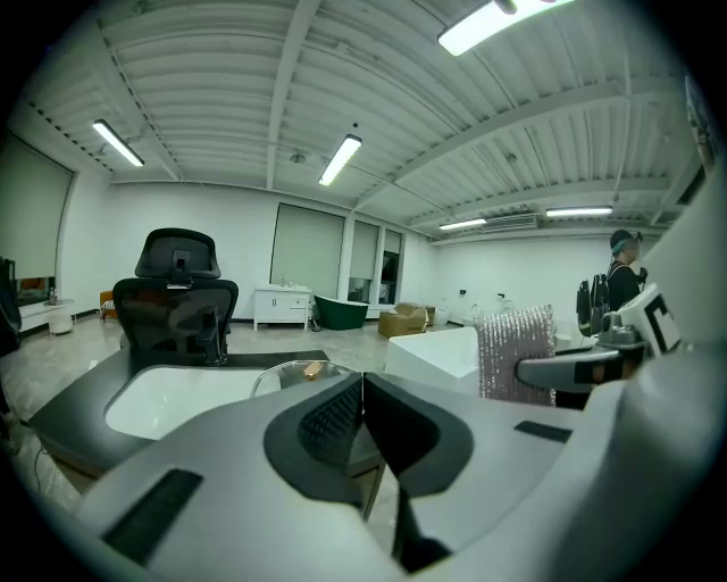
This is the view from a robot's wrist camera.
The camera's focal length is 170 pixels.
how far the lid at x=298, y=371 from the surface at x=335, y=310
Measure in m. Answer in a sentence. Answer: A string stretched from the lid at x=298, y=371 to the surface at x=335, y=310 would measure 2.83 m.
What's the distance from my viewpoint to the surface at x=334, y=147 in m? Answer in a sentence. Answer: Looking through the camera, the surface at x=334, y=147 is about 2.00 m away.
At what distance from the camera does the surface at x=508, y=215 appear in m? Answer in a sentence. Answer: The surface at x=508, y=215 appears at a camera distance of 3.02 m.
Pick the farther one: the surface at x=487, y=284 or the lid at x=298, y=371. Answer in a sentence. Answer: Between the surface at x=487, y=284 and the lid at x=298, y=371, the more distant from the lens is the surface at x=487, y=284.
Q: distance between the surface at x=376, y=249 and the surface at x=325, y=285 in m? Answer in a sentence. Answer: In the real scene, the surface at x=376, y=249 and the surface at x=325, y=285 are separated by 1.73 m, point to point.
Which is farther away in this picture, the surface at x=325, y=285 or the surface at x=293, y=300? Answer in a sentence. Answer: Of the surface at x=325, y=285 and the surface at x=293, y=300, the one with the larger depth is the surface at x=325, y=285.
What's the camera depth reading for the surface at x=376, y=249 in m? Answer in a sentence. Answer: The camera sees the surface at x=376, y=249 at a depth of 4.59 m.
